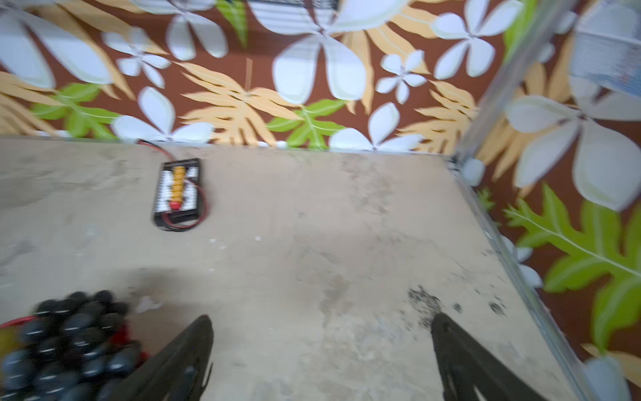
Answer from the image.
Which is nearer to us in this shot, pixel <373, 348> or pixel <428, 193>?
Pixel <373, 348>.
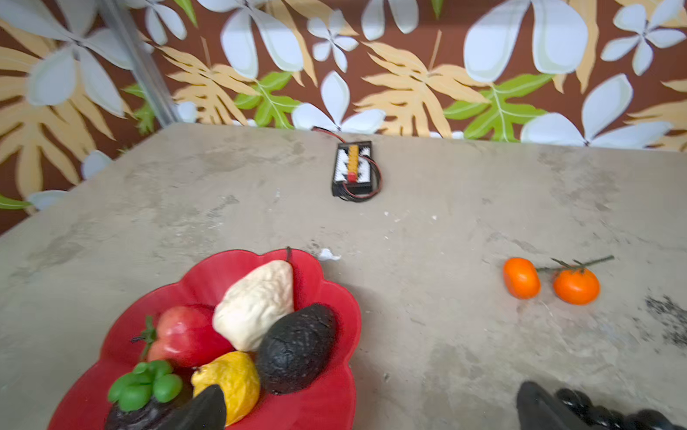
Which is nearer to us in this shot, pixel <567, 350> or pixel <387, 102>?
Pixel <567, 350>.
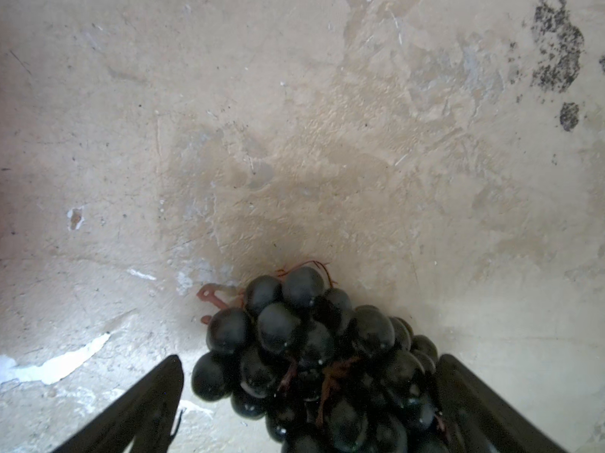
Which is nearer to us in this shot, pixel <515, 242> or pixel <37, 287>?
Pixel <37, 287>.
